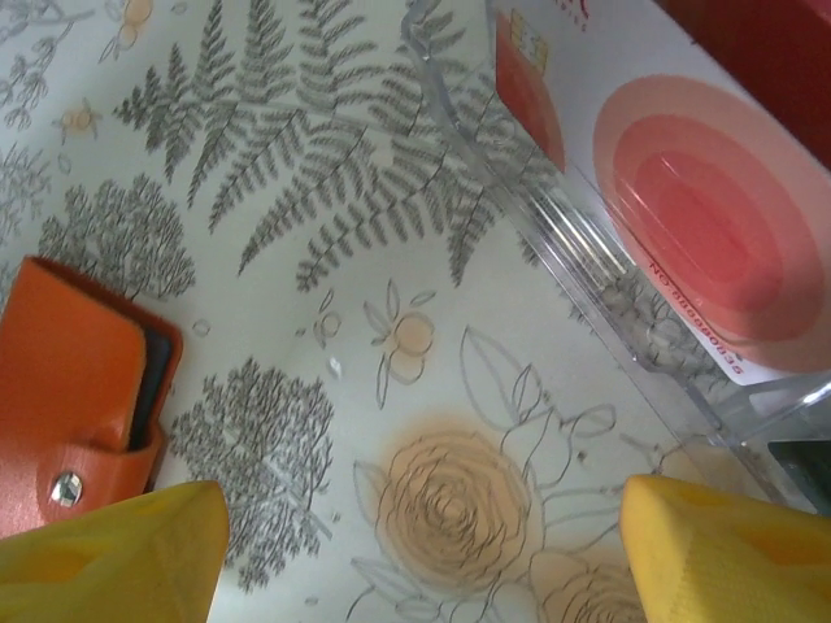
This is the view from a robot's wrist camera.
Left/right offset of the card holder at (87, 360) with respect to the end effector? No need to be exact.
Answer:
left by 99 mm
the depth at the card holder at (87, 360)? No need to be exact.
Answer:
around 148 mm
